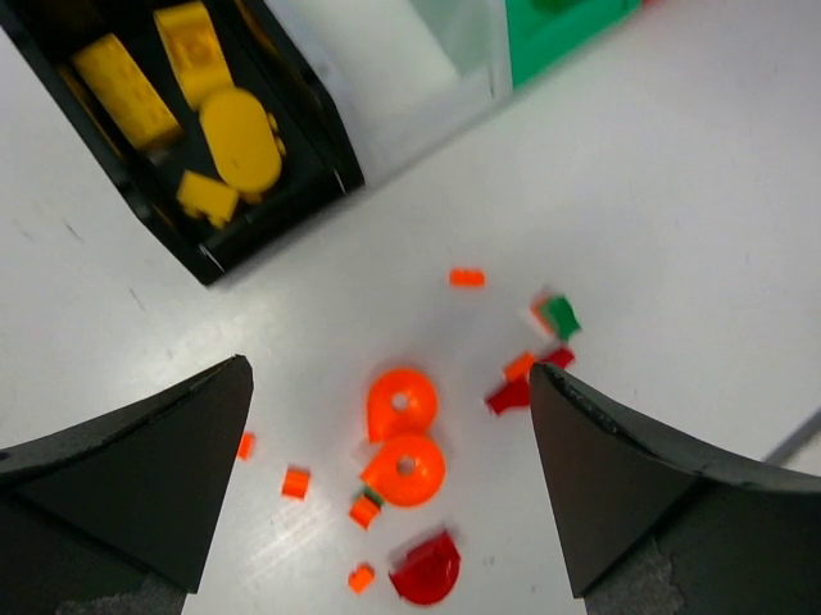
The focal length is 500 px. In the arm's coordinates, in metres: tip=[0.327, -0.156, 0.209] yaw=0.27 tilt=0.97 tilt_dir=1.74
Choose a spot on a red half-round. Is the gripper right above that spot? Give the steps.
Red half-round: pixel (430, 572)
Going straight down, the gripper lands at: (358, 358)
Offset right in the image: about 0.050 m
Offset up in the image: about -0.141 m
Image right, in the arm's axes = (cos(yaw), sin(yaw)) = (cos(0.27), sin(0.27)) = (0.964, 0.267)
Image up, in the arm's axes = (-sin(yaw), cos(yaw)) = (-0.267, 0.964)
Move = offset right * image right + offset up * image up = 0.050 * (0.964, 0.267) + (-0.141) * (-0.267, 0.964) = (0.086, -0.123) m
New position = tip + move = (0.327, -0.156) + (0.086, -0.123) = (0.413, -0.279) m
Length of the move = sqrt(0.086^2 + (-0.123)^2) = 0.150 m
Lined up (within 0.02 m)? 0.150 >= 0.02, so no
